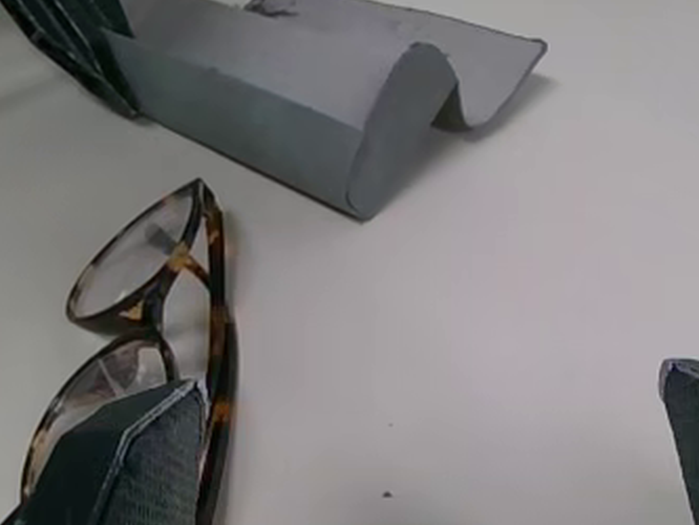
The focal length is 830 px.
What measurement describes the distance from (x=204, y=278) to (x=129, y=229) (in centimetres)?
4.3

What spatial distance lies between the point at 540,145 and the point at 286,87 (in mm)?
90

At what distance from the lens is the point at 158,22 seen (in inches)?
13.04

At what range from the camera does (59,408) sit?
196 millimetres

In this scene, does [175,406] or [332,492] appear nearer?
[175,406]

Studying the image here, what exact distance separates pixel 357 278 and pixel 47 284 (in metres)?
0.090

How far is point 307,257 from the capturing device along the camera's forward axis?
24.7 centimetres

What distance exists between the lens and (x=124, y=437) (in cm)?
7.5

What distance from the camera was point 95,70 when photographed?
30.3 cm

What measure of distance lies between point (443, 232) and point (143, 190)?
100 millimetres

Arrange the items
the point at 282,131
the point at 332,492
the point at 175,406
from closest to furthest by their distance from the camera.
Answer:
1. the point at 175,406
2. the point at 332,492
3. the point at 282,131

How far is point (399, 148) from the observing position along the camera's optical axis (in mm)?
263

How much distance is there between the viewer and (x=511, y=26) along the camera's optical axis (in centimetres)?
37.3

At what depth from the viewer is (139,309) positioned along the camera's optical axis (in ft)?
0.674

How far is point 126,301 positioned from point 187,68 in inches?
3.71

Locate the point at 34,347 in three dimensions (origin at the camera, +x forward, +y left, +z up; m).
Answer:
(0.220, 0.084, -0.023)

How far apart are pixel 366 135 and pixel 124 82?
108 mm

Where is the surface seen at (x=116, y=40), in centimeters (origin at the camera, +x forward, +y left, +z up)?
(29.4, 8.0, 7.6)

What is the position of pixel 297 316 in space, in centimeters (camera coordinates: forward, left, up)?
(22.7, 1.4, -1.5)

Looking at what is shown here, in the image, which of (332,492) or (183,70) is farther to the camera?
(183,70)

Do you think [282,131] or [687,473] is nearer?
[687,473]

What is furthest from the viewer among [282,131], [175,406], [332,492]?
[282,131]

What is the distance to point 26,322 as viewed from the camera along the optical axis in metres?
0.227
